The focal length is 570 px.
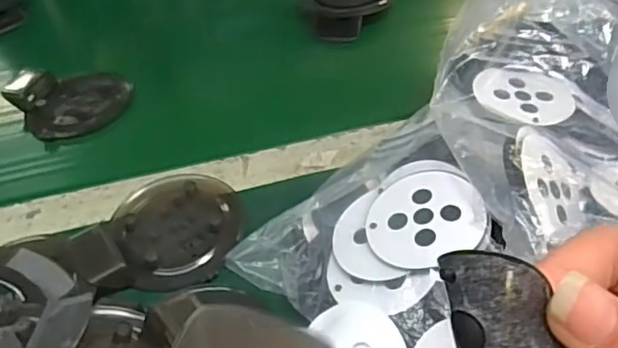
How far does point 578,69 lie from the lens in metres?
0.34

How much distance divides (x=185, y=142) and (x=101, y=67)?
182 mm

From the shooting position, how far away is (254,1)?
806 millimetres

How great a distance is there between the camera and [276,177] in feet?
1.33

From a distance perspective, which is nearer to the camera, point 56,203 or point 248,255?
point 248,255

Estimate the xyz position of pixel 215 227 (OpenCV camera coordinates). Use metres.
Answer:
(-0.060, 0.034, 0.366)

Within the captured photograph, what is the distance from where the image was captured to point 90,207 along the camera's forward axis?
40.0cm

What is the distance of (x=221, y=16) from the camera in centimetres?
81.6

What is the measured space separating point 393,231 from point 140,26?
24.42 inches

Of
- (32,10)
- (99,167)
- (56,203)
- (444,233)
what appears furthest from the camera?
(99,167)

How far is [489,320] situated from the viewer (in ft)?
0.41

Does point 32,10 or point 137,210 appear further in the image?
point 32,10

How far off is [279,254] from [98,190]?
0.15 meters

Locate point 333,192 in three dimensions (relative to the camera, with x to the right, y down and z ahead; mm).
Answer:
(15, 11, 337)

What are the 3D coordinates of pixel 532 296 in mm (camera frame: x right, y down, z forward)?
(50, 28, 127)

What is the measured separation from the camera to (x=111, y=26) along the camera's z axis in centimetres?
78.5

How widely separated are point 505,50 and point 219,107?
0.63m

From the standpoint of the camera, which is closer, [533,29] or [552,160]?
[552,160]

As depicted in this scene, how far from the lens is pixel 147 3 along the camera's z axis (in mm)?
780

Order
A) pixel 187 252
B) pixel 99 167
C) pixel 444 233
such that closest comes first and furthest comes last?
pixel 444 233 < pixel 187 252 < pixel 99 167

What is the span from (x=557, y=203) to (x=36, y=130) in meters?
0.40

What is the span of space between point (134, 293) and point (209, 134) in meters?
0.61

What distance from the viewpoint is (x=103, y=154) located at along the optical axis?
0.90m
